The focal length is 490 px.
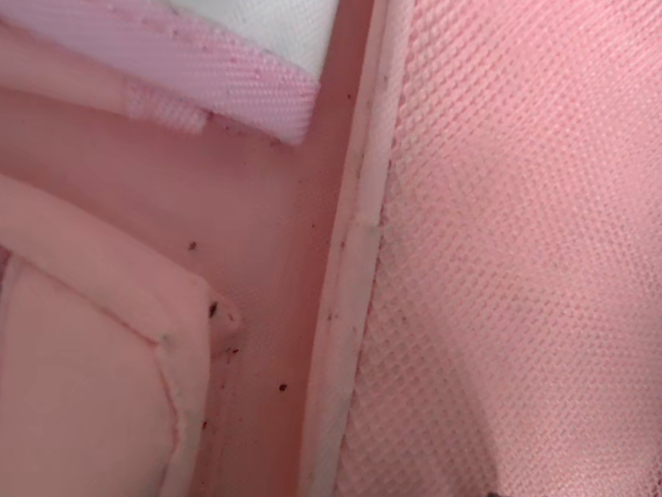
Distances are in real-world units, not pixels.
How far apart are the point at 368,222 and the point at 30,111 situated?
0.06m

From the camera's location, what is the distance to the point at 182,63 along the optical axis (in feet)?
0.26

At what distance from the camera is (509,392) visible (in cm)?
10.3

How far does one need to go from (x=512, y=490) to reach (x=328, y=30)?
0.321ft

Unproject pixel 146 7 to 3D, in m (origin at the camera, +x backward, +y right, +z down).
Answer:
(-0.074, -0.026, -0.033)

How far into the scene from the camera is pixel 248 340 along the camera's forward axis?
0.330 ft

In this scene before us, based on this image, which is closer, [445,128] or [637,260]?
[445,128]

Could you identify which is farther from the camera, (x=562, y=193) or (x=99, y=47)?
(x=562, y=193)

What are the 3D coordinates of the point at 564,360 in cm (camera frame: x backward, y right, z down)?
(-10.6, 5.3, 2.4)

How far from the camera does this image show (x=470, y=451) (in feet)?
0.33

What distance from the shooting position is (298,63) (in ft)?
0.28

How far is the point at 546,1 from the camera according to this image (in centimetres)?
9.2

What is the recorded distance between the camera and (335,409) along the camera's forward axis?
0.292ft

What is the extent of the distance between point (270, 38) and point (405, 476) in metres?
0.08

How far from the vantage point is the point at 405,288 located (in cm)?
9.2

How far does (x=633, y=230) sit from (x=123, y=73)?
0.11m

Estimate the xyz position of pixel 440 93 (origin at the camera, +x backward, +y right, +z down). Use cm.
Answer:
(-8.7, 2.0, -2.6)

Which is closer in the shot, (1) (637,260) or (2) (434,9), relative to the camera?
(2) (434,9)

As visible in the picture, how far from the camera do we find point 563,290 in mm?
103

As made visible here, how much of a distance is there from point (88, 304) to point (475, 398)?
2.94 inches
